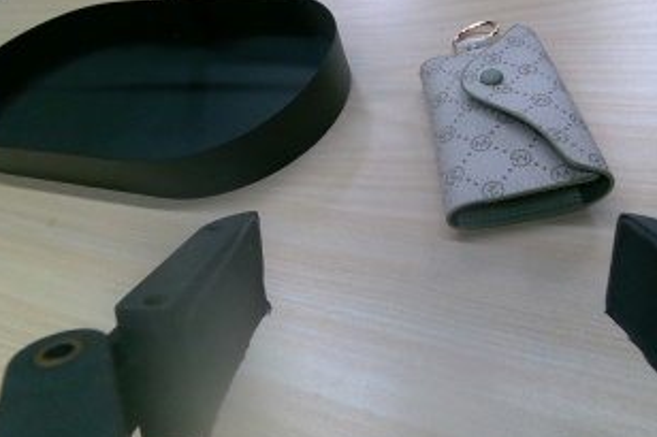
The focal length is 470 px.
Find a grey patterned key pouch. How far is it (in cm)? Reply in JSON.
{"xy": [525, 171], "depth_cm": 18.1}
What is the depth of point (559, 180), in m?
0.176
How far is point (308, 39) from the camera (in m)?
0.312
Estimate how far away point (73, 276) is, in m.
0.224
